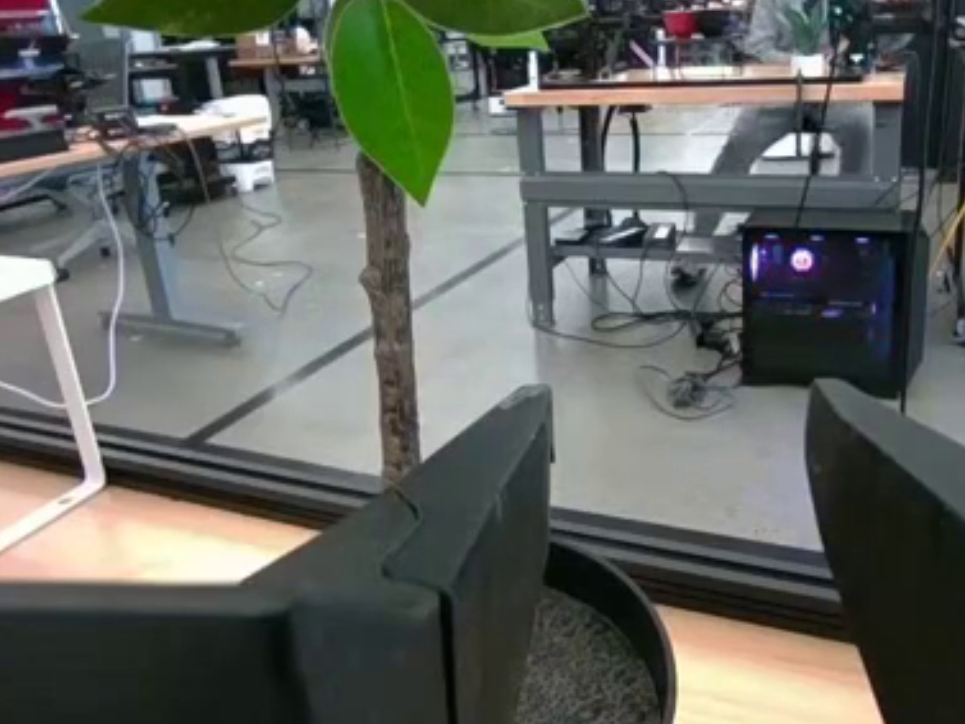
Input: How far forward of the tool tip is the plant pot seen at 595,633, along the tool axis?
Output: 91 millimetres
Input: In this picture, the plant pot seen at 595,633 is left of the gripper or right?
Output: left
